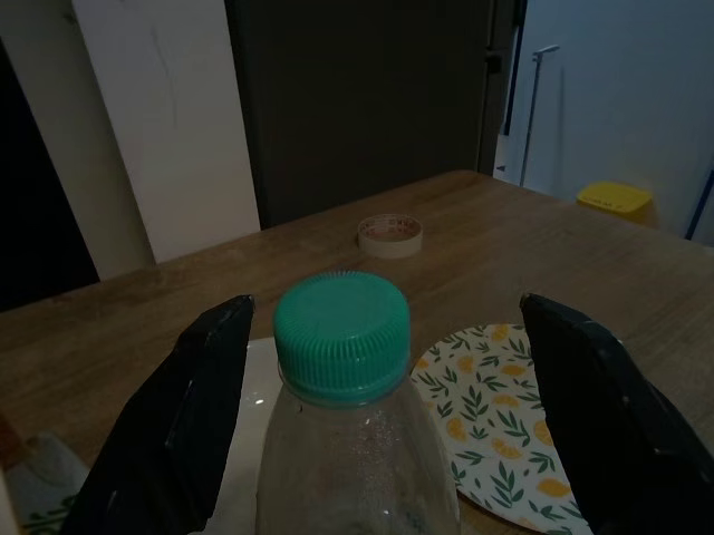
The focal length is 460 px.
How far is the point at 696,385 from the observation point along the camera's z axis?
34.5 centimetres

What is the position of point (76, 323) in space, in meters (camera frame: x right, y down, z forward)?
(-0.299, 0.062, 0.472)

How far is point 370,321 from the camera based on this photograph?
0.318 ft

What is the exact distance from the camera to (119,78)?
463mm

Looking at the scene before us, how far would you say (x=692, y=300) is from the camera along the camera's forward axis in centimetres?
43.6

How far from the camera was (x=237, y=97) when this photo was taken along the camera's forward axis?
53.3 cm

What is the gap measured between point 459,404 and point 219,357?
0.918 ft

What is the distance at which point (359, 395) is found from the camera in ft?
0.315

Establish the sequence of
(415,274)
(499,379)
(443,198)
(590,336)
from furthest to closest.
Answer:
(443,198), (415,274), (499,379), (590,336)

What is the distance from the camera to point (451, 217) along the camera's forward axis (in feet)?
2.174

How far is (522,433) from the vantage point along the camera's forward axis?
30.7cm

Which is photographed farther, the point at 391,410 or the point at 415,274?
the point at 415,274

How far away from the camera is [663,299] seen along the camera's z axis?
0.443 metres

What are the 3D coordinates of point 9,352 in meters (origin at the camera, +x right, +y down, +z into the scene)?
(-0.340, 0.086, 0.435)

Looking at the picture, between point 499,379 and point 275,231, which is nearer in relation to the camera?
point 499,379

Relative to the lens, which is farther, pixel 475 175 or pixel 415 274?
pixel 475 175

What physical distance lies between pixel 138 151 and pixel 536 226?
1.637ft

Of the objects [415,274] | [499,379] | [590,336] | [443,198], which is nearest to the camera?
[590,336]

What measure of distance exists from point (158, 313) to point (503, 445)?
36.6cm

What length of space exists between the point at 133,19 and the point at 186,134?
12.0 cm

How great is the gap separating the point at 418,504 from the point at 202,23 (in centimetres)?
53.2

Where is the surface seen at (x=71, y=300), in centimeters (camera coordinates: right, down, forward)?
(-33.2, 4.1, 51.6)
